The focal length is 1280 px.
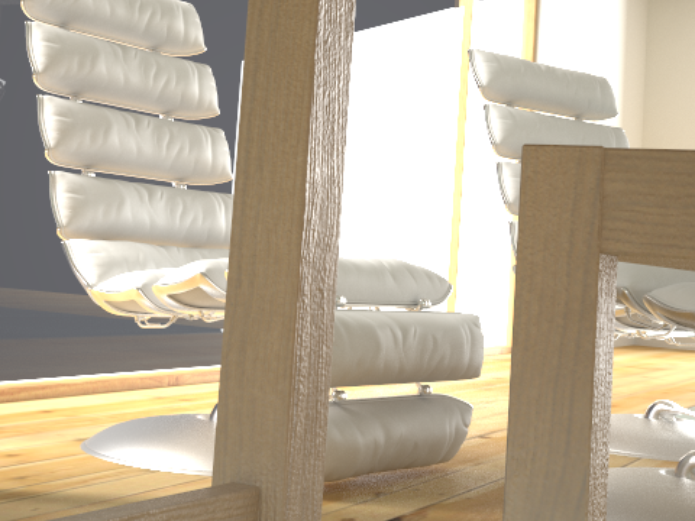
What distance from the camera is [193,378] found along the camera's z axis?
3838 mm

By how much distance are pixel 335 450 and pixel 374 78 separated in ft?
9.85

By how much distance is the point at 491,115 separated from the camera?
3282mm

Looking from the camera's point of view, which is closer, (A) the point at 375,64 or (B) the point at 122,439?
(B) the point at 122,439

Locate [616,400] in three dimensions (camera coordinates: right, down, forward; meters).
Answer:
(0.89, 0.46, 4.36)

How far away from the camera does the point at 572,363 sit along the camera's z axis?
2.00 ft

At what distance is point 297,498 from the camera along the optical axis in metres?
0.83

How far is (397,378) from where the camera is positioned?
227 cm

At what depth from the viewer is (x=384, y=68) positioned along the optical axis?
16.5ft

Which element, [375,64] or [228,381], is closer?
[228,381]

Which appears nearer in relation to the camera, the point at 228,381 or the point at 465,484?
the point at 228,381

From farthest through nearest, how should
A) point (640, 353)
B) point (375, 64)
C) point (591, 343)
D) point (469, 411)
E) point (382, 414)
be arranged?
1. point (640, 353)
2. point (375, 64)
3. point (469, 411)
4. point (382, 414)
5. point (591, 343)

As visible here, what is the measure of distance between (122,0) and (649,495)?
1.48 meters

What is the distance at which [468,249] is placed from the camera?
6.05 metres

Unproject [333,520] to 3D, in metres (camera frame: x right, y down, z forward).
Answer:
(-0.02, 0.38, 1.95)

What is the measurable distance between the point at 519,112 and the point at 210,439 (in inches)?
54.2

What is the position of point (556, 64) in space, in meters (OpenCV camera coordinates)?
(1.10, -1.03, 6.74)

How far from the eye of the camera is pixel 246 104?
84 centimetres

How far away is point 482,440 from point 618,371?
2.97 metres

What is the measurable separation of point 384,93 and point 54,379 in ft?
7.28

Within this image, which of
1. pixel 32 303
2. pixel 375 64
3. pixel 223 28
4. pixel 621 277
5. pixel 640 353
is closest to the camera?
pixel 621 277

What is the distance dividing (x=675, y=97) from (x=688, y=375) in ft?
10.4

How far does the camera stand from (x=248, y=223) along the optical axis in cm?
83
